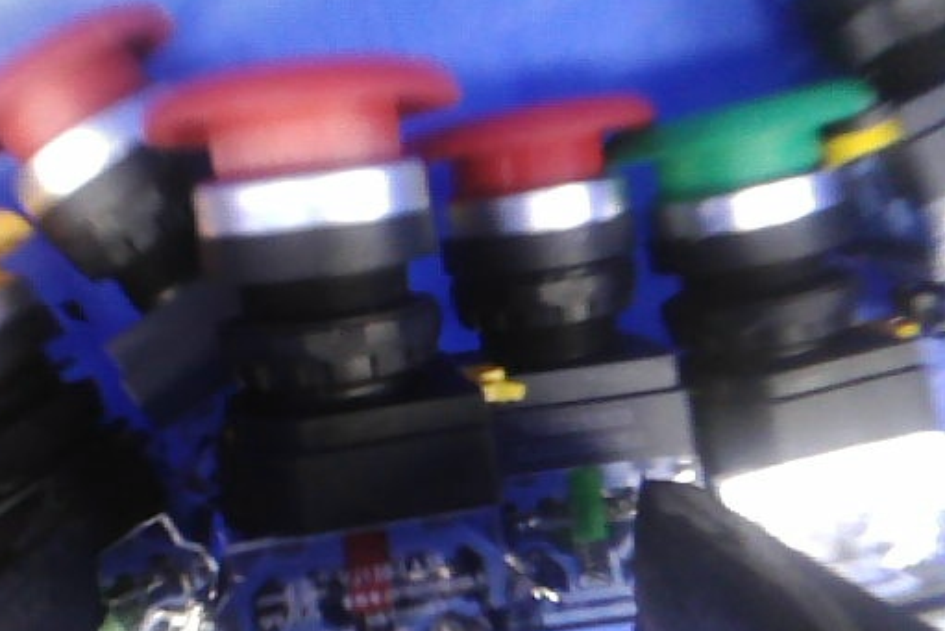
Question: Work out how long the upright red mushroom-capped push button @ <300, 130> is. In cm, please.
Answer: 3.5

Question: For this image, determine the depth of the upright red mushroom-capped push button @ <300, 130>. In cm, please.
Answer: 10.0

Question: How wide is the upright red mushroom-capped push button @ <300, 130> from the gripper's point of view? In cm, please.
Answer: 1.1

